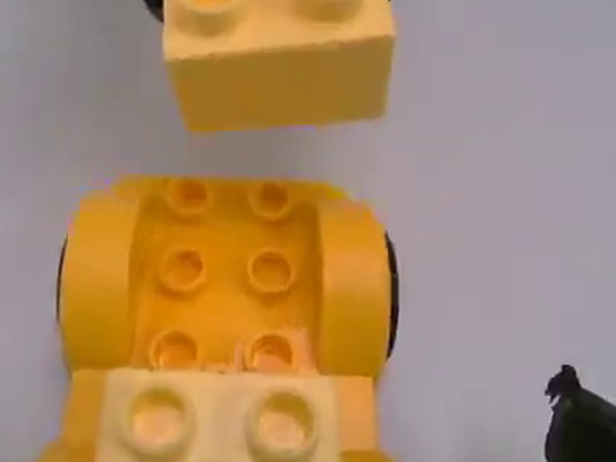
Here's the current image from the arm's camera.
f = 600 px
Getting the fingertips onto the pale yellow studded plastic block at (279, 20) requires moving 0.3 centimeters to the right, 5.9 centimeters up and 1.7 centimeters forward.
